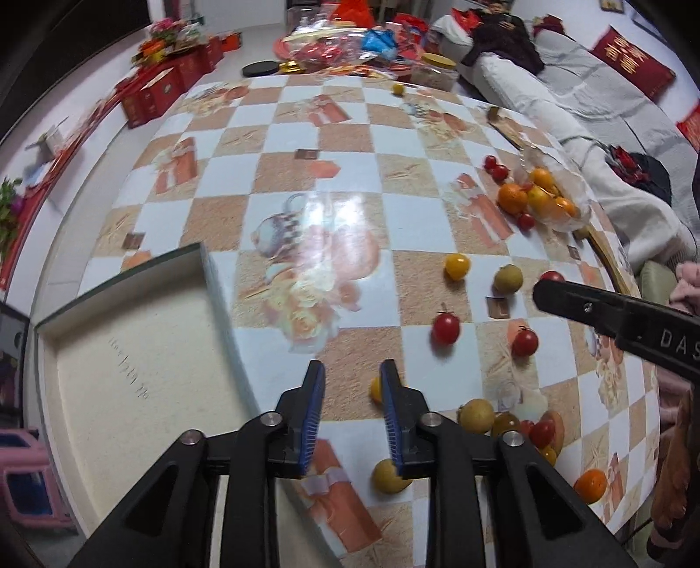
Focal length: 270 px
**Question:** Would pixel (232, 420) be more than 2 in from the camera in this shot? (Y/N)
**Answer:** Y

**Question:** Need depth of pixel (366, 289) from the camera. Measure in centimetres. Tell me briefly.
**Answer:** From the lens, pixel (366, 289) is about 20.6 cm away.

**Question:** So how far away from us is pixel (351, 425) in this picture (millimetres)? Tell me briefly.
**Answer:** From the lens, pixel (351, 425) is about 167 mm away.

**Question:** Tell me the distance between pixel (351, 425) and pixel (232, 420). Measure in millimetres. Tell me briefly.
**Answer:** The straight-line distance between pixel (351, 425) and pixel (232, 420) is 81 mm.

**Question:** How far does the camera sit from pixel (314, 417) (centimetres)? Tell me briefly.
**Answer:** Along the camera's viewing axis, pixel (314, 417) is 8.8 cm out.

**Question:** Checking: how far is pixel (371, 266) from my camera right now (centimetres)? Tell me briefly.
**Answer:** Pixel (371, 266) lies at roughly 21.4 cm from the camera.

